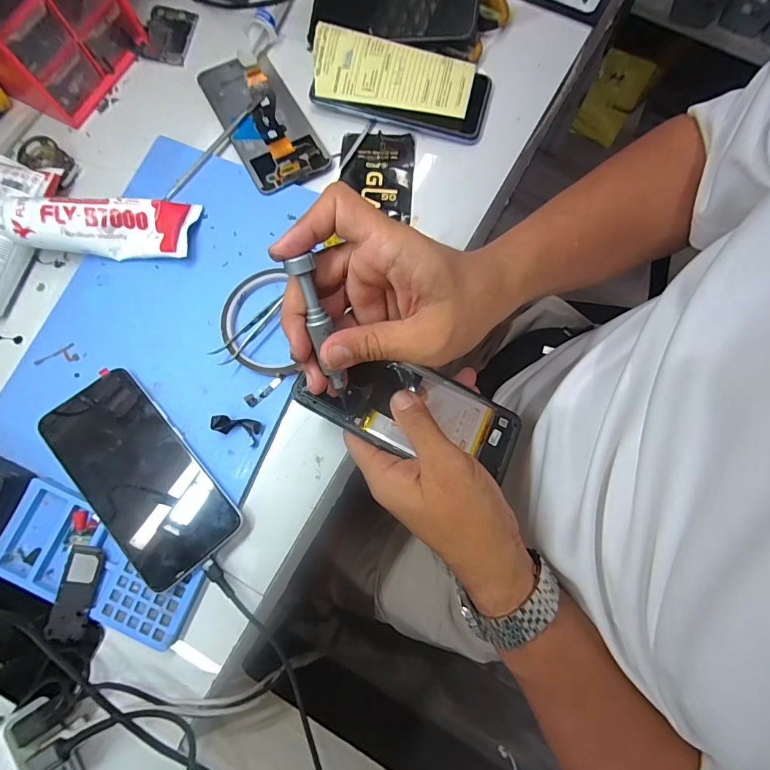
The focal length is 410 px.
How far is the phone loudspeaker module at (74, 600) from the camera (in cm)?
29.8
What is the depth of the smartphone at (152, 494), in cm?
31.4
